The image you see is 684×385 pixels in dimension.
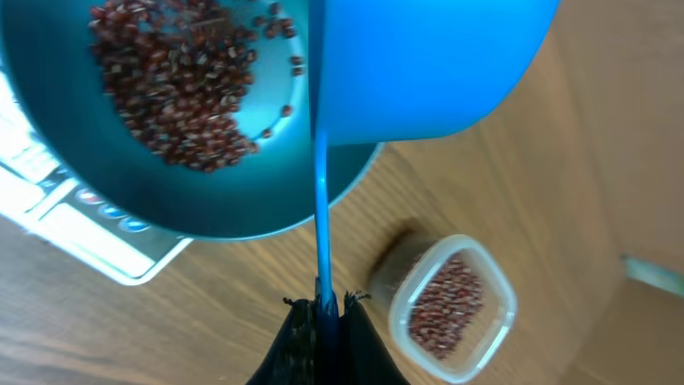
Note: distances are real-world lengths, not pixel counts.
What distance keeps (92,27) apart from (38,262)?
150mm

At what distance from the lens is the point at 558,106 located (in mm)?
457

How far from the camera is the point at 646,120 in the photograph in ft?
1.579

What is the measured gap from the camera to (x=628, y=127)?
1.636 ft

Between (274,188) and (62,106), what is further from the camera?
(274,188)

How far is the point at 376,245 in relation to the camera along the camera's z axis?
353 millimetres

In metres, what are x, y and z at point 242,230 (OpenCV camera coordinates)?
(-0.050, 0.019, 0.175)

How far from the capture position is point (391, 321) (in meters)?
0.296

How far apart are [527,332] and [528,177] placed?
264 millimetres

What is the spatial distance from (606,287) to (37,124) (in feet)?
2.799

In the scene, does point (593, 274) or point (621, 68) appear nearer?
point (621, 68)

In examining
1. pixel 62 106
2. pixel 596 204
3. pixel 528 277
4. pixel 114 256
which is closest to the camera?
pixel 62 106

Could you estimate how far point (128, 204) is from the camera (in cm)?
14.8

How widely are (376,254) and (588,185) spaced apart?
0.403m

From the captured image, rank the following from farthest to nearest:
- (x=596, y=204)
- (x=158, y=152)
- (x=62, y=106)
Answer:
(x=596, y=204)
(x=158, y=152)
(x=62, y=106)

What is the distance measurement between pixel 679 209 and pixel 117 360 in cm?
76.0

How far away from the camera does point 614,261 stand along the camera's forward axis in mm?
664

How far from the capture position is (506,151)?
1.387 ft

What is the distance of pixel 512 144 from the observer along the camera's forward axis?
1.394ft

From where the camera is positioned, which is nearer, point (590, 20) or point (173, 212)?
point (173, 212)

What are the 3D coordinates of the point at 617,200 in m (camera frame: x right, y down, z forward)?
(0.472, 0.013, 0.602)

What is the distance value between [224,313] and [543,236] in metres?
0.452

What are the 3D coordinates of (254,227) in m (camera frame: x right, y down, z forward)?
(-0.045, 0.018, 0.179)
